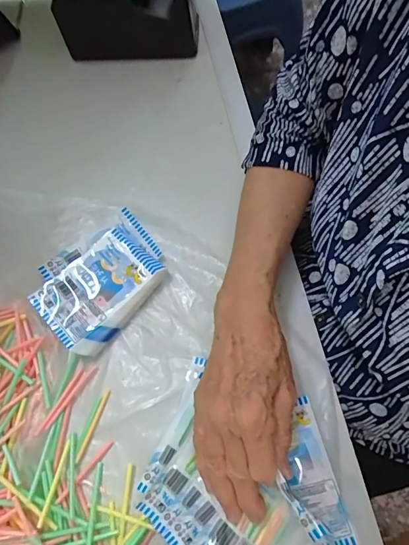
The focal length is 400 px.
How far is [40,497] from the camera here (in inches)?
12.75

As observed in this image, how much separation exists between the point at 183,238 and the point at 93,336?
12.7 centimetres

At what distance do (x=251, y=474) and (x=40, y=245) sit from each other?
273mm

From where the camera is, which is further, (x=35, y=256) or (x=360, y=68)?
(x=35, y=256)

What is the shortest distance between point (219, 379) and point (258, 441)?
0.161 feet

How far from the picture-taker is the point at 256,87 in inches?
51.65

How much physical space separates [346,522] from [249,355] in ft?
0.450

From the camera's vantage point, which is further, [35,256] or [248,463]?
[35,256]

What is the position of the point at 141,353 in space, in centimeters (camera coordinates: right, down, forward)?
(-5.7, 7.4, 36.8)

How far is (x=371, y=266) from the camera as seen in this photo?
11.16 inches

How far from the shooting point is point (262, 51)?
1.222 meters

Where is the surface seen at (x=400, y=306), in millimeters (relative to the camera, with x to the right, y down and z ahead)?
(134, 23, 276)

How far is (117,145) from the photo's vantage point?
2.214 ft

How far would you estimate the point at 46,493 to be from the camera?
0.326 m

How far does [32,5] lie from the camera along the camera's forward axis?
0.550 m

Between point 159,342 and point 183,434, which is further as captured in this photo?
point 159,342

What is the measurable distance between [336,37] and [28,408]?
0.379m

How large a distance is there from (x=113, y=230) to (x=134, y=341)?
11.0cm

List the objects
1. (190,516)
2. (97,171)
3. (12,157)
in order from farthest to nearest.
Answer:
1. (97,171)
2. (12,157)
3. (190,516)

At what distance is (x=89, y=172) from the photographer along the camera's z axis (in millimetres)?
720

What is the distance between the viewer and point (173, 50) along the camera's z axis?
1.858 ft

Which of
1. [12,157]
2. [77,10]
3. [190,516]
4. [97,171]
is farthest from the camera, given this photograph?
[97,171]

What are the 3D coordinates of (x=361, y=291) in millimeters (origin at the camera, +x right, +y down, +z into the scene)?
(118, 15, 302)
